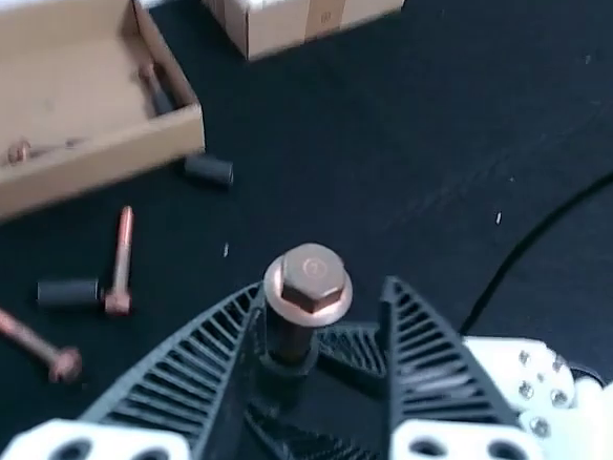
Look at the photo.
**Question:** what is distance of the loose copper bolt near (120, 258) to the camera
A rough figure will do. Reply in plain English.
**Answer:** The loose copper bolt near (120, 258) sits about 33 centimeters away.

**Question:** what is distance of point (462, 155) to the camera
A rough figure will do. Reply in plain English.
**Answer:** Point (462, 155) sits about 41 centimeters away.

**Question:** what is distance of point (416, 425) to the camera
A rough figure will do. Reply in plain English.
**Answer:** Point (416, 425) sits about 8 centimeters away.

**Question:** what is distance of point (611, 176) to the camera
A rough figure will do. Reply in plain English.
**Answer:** Point (611, 176) sits about 40 centimeters away.

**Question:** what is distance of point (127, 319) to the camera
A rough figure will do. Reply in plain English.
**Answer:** Point (127, 319) sits about 31 centimeters away.

